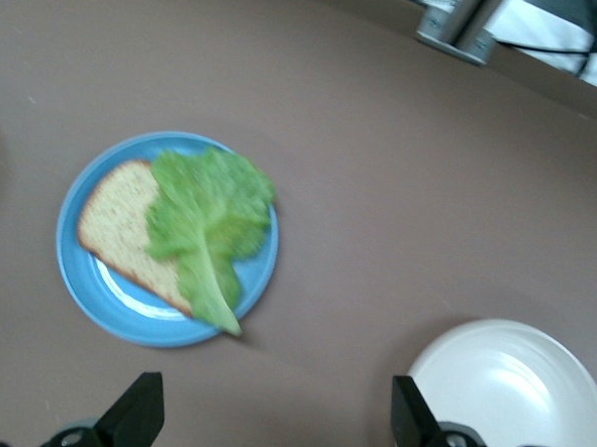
1. Which vertical direction in the image should the gripper move in to avoid contact with the lettuce leaf at column 208, row 217?
down
2. i want the blue plate at column 134, row 315 where the lettuce leaf at column 208, row 217 is. how far left/right, up/down and forward/back in camera terms? [mm]
right by 70, up by 88 and back by 12
